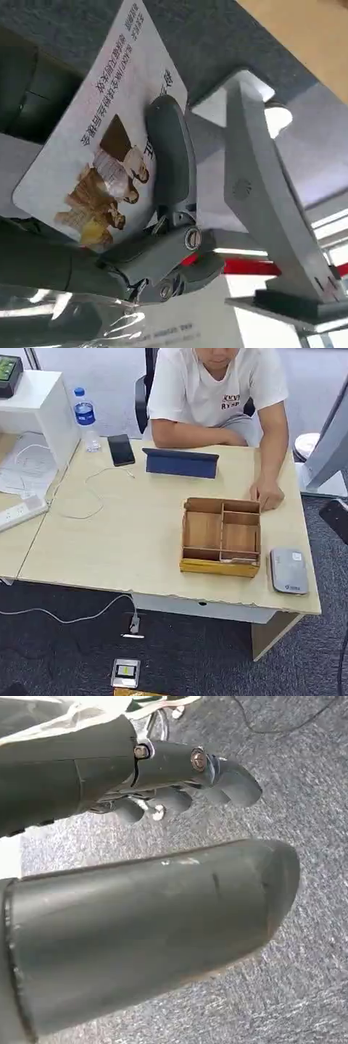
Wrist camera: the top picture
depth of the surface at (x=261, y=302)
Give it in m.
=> approximately 0.99 metres
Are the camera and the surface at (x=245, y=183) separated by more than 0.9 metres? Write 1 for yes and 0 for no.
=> 1
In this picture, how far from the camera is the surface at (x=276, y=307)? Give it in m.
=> approximately 0.95 metres
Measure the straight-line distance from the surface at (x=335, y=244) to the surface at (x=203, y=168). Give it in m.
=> approximately 2.13 metres
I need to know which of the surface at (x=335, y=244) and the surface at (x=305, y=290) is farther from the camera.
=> the surface at (x=335, y=244)
